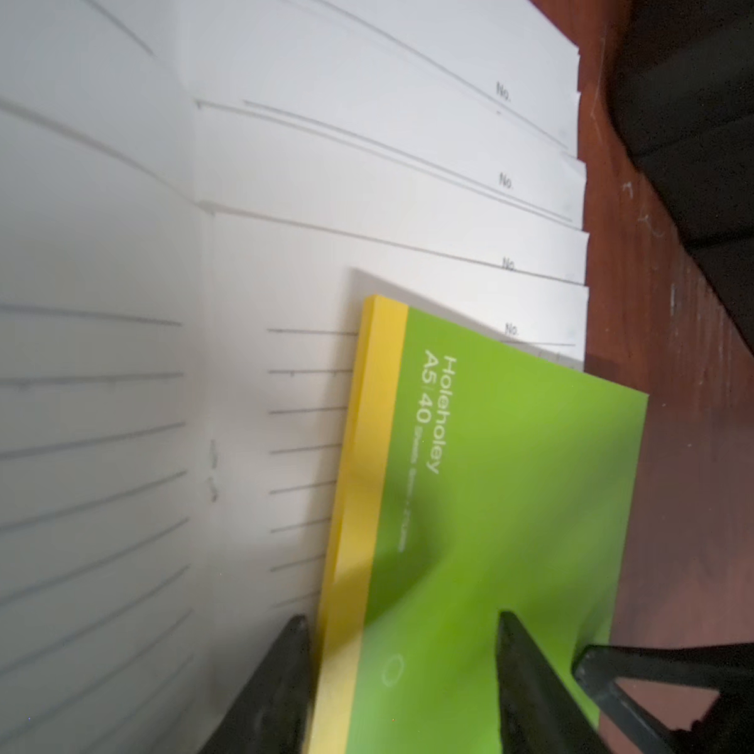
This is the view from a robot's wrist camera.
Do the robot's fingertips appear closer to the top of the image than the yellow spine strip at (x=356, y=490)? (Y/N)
N
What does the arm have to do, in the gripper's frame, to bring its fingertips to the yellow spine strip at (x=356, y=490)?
left 1.2 cm, up 2.6 cm, forward 1.2 cm
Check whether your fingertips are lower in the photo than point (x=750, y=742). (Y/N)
N
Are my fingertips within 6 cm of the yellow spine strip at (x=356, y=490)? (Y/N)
Y
